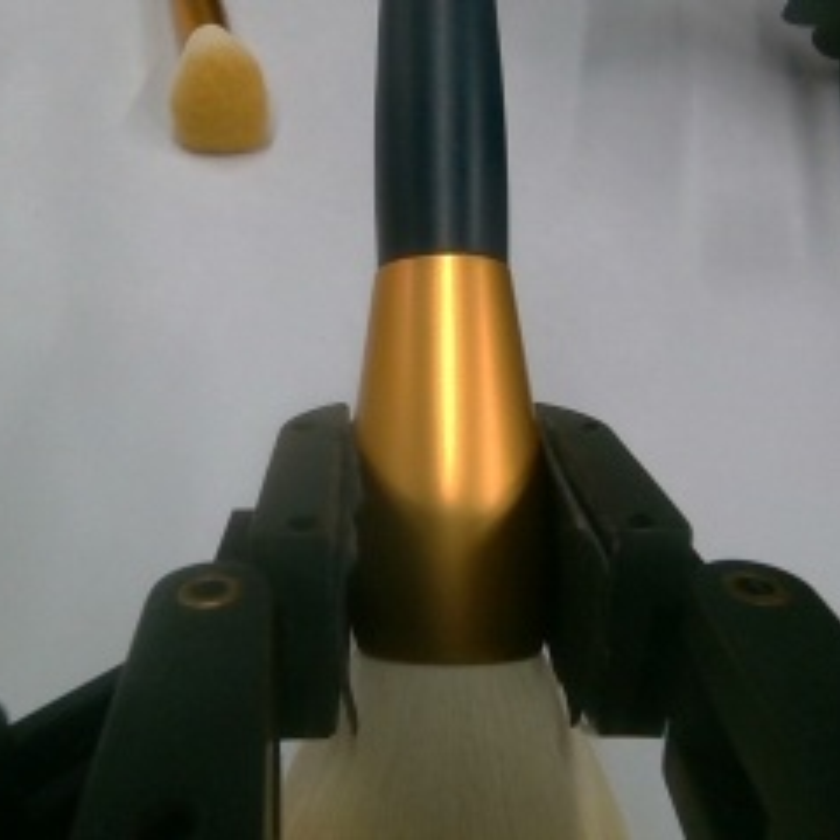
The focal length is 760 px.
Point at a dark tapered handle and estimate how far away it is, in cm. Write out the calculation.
Pixel: (442, 127)
Endpoints: (379, 133), (502, 133)
Span in the image = 502 - 379 = 123 px
Actual span: about 1.3 cm
Depth = focal length * actual span / span in the image = 760 * 1.3 / 123 = 8.0 cm
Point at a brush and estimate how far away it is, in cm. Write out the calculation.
Pixel: (222, 96)
Endpoints: (176, 77), (260, 77)
Span in the image = 260 - 176 = 84 px
Actual span: about 2.5 cm
Depth = focal length * actual span / span in the image = 760 * 2.5 / 84 = 22.6 cm
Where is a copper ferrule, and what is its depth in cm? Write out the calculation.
Pixel: (446, 586)
Endpoints: (449, 257), (449, 663)
Span in the image = 663 - 257 = 406 px
Actual span: about 4.2 cm
Depth = focal length * actual span / span in the image = 760 * 4.2 / 406 = 7.9 cm
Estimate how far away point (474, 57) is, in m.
0.082
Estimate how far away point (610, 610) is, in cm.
6.6
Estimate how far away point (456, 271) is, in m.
0.079
